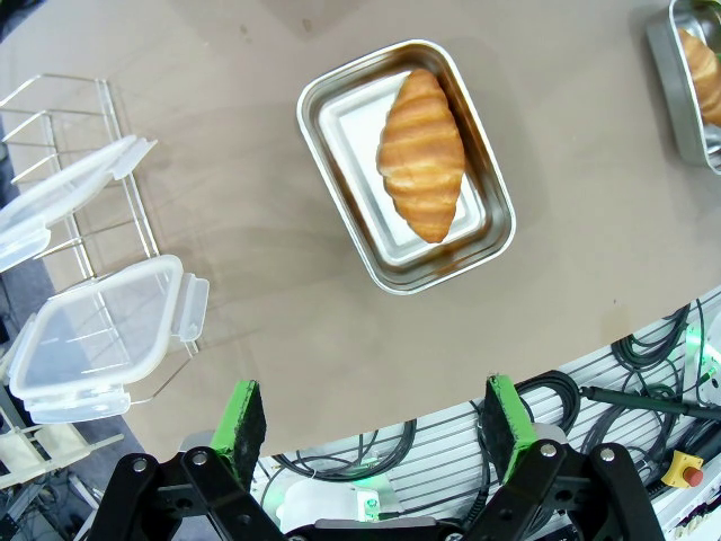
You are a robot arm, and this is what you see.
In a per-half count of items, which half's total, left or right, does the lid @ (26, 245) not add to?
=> right
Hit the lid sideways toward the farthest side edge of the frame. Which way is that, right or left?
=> right
